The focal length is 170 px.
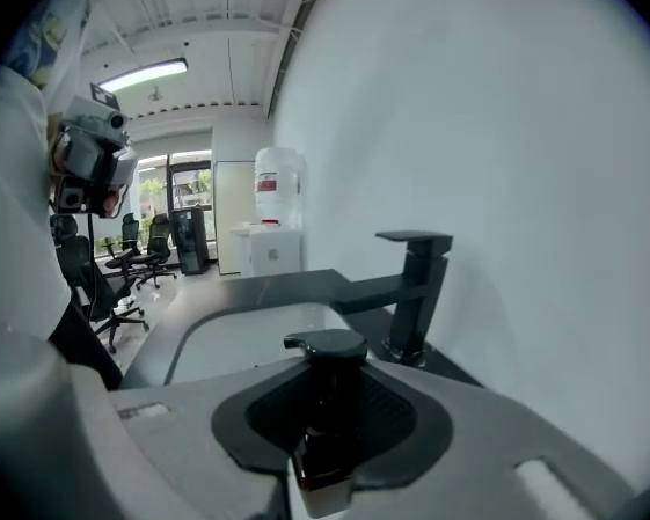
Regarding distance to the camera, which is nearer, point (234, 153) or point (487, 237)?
point (487, 237)

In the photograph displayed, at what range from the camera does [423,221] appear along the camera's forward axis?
26.3cm

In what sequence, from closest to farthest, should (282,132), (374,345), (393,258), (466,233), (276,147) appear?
(466,233) → (374,345) → (393,258) → (276,147) → (282,132)

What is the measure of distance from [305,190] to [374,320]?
2.620 feet

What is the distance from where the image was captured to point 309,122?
0.80 meters

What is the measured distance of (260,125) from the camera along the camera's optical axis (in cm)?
267.6

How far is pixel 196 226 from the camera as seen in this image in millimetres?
2564

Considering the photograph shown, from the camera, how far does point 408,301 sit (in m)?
0.20

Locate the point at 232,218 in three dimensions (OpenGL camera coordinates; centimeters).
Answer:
(-145.5, 66.2, -255.8)

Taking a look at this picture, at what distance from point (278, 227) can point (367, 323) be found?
0.82m

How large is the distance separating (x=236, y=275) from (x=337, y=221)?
2.53 metres

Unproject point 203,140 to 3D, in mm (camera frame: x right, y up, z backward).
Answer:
(-2312, 2269, -2607)

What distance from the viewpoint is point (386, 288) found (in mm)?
175

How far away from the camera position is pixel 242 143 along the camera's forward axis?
264.3cm

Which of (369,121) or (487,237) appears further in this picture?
(369,121)

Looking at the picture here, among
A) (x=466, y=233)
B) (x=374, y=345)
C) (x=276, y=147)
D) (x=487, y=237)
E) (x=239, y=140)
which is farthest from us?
(x=239, y=140)

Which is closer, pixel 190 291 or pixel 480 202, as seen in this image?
pixel 480 202

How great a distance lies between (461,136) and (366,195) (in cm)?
25.2

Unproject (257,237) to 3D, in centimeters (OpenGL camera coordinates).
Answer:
(-36.7, 12.2, -92.4)

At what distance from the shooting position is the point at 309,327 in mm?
372

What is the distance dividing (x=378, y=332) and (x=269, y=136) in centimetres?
359.2

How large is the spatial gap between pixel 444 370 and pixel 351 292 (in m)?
0.19

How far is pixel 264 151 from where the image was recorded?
0.87 m
